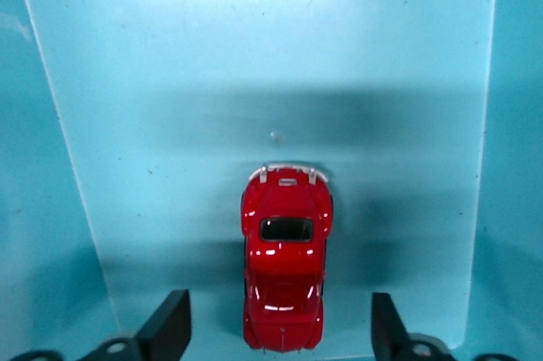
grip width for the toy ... 4 centimeters
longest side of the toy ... 10 centimeters
